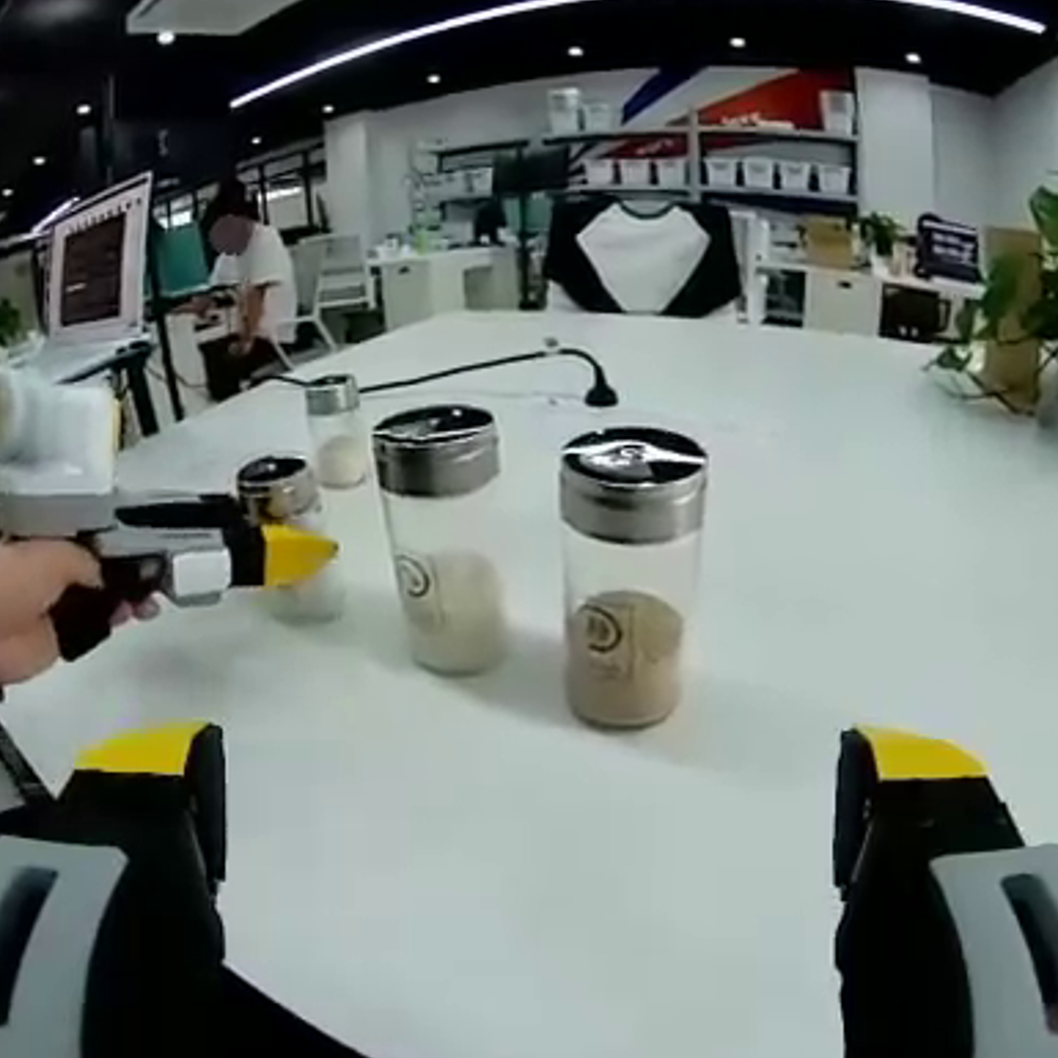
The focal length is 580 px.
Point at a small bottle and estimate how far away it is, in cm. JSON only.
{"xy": [435, 449], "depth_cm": 22.7}
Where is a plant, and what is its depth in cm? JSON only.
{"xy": [880, 229], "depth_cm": 246.6}
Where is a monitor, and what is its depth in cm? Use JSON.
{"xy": [100, 248], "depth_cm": 66.3}
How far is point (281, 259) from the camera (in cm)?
228.9
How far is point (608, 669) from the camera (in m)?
0.22
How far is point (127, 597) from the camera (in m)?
0.22
